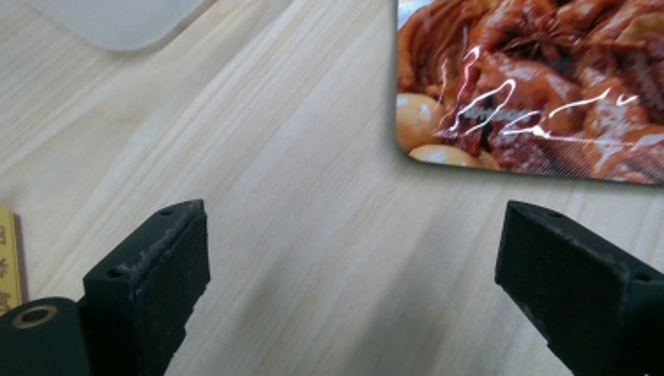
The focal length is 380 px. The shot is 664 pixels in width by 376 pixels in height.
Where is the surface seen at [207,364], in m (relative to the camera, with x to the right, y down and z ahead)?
(-0.038, 0.054, 0.115)

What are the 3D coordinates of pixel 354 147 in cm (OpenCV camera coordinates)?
(0.8, -1.5, 14.7)

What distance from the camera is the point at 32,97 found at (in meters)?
0.155

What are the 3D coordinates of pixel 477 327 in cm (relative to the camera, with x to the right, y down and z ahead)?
(4.6, 4.4, 12.1)

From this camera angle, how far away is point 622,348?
6.6 cm

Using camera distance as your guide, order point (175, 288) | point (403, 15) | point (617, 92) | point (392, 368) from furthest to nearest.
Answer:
1. point (403, 15)
2. point (617, 92)
3. point (392, 368)
4. point (175, 288)

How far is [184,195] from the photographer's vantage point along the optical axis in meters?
0.138

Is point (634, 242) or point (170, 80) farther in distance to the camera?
point (170, 80)

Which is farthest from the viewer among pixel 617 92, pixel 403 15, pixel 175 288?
pixel 403 15

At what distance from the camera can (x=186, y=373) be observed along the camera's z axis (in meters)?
0.113

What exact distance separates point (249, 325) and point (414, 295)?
0.176ft

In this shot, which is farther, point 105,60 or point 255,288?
point 105,60

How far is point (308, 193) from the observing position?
5.47 inches

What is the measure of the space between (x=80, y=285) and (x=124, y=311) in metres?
0.080

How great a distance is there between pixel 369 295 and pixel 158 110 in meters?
0.110

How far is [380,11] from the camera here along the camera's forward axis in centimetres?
17.7

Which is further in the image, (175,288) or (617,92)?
(617,92)

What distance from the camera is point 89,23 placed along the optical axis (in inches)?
6.62

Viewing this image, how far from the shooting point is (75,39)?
0.168 metres

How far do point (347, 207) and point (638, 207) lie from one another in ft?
0.340

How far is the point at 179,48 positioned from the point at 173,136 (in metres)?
0.045

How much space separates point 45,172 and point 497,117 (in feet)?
0.556

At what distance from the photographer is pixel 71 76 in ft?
0.523
